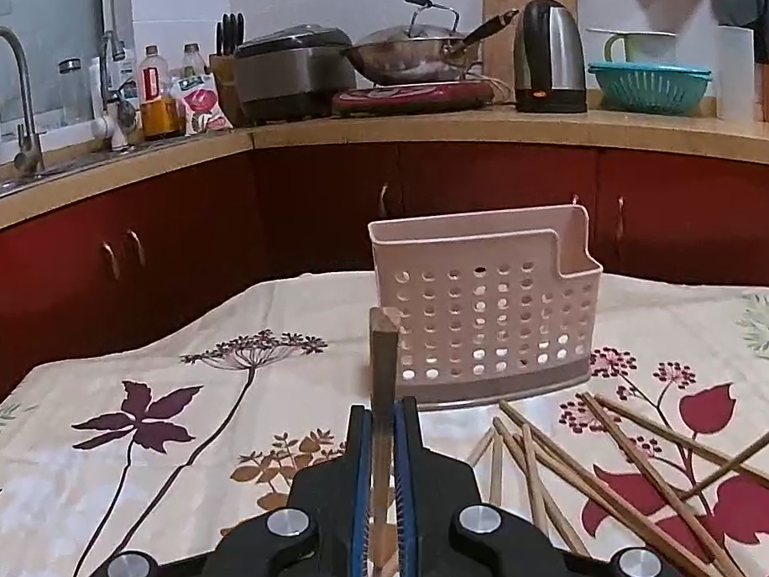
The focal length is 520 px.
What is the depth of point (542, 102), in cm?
89.6
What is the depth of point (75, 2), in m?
1.259
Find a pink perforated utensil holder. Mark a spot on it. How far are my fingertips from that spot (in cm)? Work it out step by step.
Where the fingertips would meet: at (378, 426), depth ~ 13.1 cm
Pink perforated utensil holder: at (484, 306), depth ~ 38.7 cm
Ahead = object depth - fingertip depth = 38.7 - 13.1 = 25.6 cm
Right of the fingertips ~ 8.1 cm
Down from the fingertips ~ -2.4 cm
Total distance = sqrt(ahead**2 + right**2 + down**2) = sqrt(25.6**2 + 8.1**2 + (-2.4)**2) = 27.0 cm
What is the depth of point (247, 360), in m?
0.509
